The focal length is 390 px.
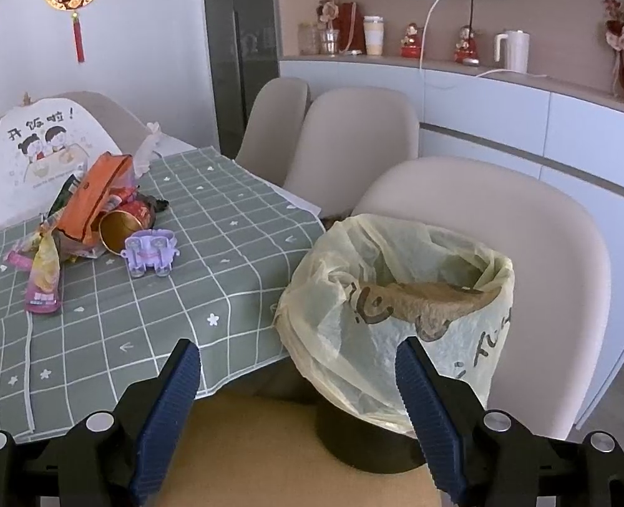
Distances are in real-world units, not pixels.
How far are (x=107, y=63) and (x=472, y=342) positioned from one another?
238.5 centimetres

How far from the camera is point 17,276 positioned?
0.470m

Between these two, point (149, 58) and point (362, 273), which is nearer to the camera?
point (362, 273)

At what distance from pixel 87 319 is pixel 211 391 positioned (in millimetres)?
169

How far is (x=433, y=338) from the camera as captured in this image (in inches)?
12.39

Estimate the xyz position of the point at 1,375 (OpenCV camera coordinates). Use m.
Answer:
(-0.336, 0.134, 0.303)

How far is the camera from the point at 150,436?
7.4 cm

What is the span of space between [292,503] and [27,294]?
43.3cm

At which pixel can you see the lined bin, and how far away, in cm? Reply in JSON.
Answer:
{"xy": [397, 305], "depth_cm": 32.0}

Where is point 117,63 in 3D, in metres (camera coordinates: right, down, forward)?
(-1.162, -1.142, 1.899)

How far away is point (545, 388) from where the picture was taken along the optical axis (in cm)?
37.6

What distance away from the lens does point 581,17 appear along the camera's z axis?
2.581 feet

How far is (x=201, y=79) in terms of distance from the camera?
2281 mm

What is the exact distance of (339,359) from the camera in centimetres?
34.0

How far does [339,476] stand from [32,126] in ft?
3.046

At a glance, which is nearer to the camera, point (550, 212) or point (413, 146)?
point (550, 212)

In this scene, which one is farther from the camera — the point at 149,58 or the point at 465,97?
the point at 149,58

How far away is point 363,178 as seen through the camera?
3.835ft
